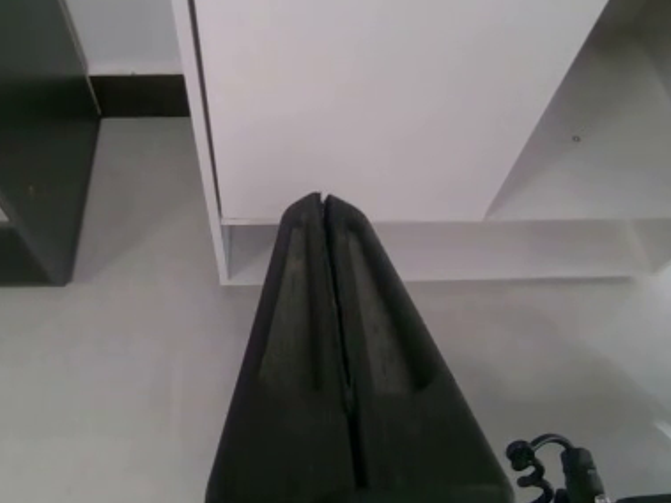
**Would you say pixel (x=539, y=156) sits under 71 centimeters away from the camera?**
yes

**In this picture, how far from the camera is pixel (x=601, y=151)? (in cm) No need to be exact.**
Pixel (x=601, y=151) sits about 56 centimeters away.

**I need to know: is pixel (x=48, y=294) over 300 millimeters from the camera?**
yes

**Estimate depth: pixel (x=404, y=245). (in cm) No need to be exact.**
Its depth is about 61 centimeters.

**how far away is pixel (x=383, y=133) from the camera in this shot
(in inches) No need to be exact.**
16 inches.

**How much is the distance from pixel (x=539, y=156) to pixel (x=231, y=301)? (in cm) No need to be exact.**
They're about 33 centimeters apart.

